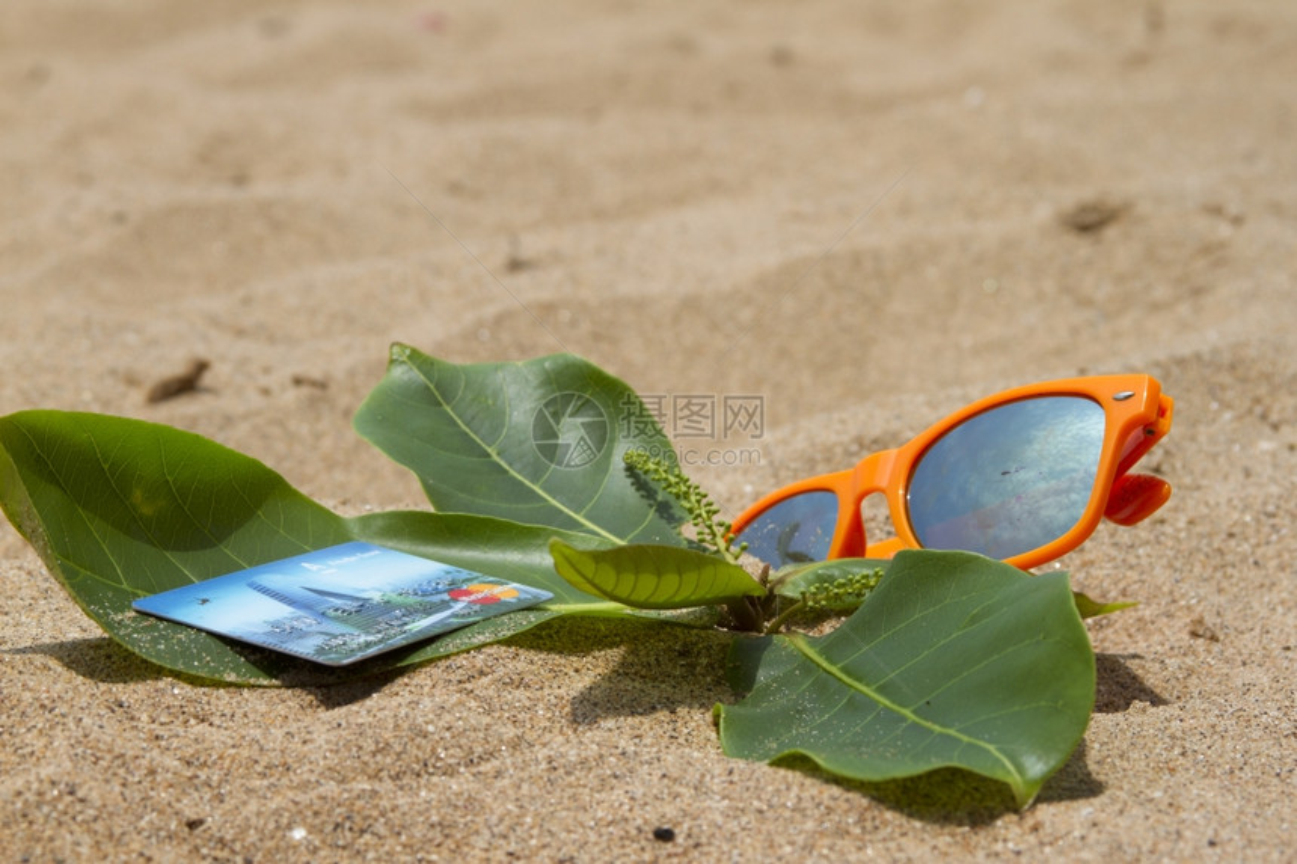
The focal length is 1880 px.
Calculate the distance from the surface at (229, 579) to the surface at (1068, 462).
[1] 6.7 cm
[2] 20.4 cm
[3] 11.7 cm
2
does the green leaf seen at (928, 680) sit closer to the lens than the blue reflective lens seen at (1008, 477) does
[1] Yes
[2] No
1
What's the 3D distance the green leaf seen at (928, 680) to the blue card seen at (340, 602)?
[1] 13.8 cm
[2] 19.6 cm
1
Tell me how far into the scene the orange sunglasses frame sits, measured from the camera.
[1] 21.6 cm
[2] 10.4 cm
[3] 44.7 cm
3
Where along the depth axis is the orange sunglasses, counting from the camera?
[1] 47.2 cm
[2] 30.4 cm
1
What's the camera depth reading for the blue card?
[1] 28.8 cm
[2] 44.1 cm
2
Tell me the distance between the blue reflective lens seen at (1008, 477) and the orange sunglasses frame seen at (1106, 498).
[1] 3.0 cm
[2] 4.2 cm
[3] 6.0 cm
1
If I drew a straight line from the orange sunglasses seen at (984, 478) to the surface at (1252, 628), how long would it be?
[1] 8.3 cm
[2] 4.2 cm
1
